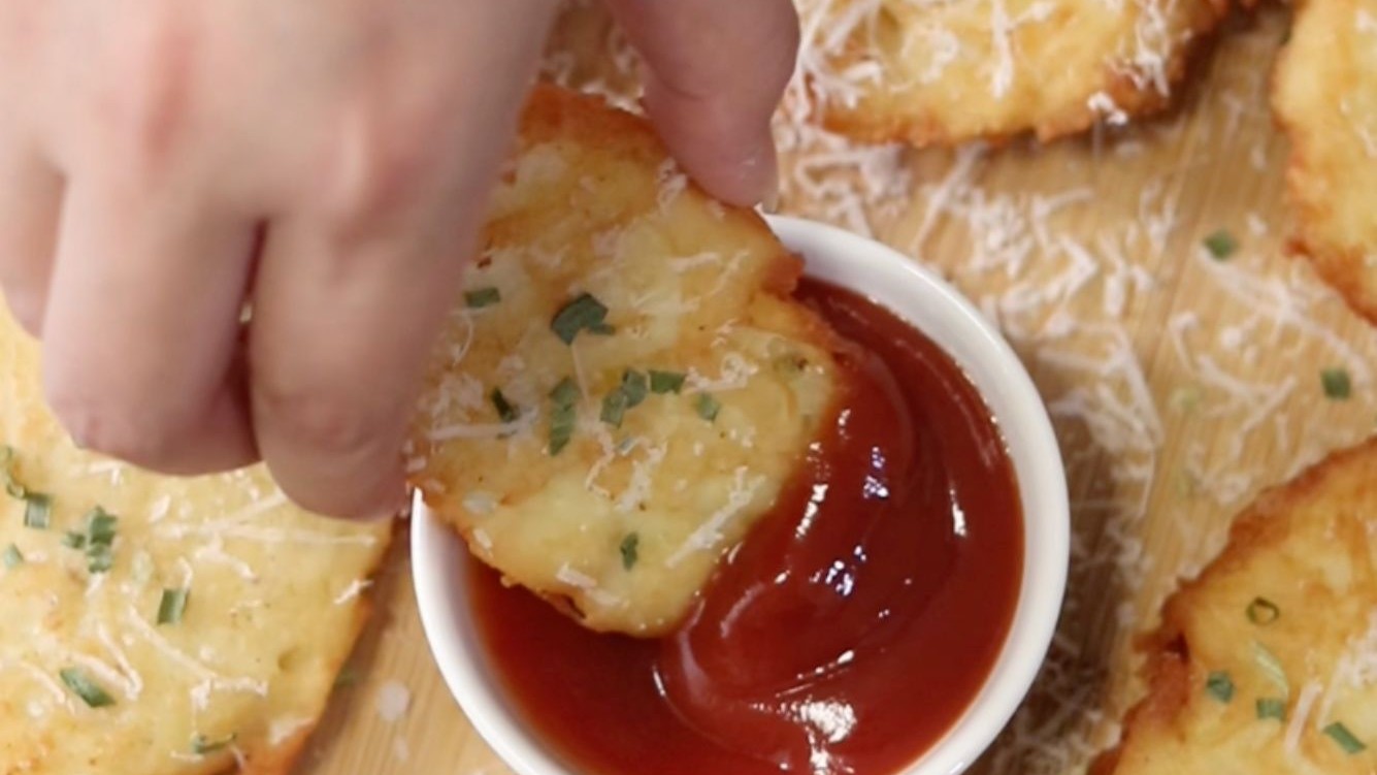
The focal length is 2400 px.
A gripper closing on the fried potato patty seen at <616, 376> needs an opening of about 0.049 m.
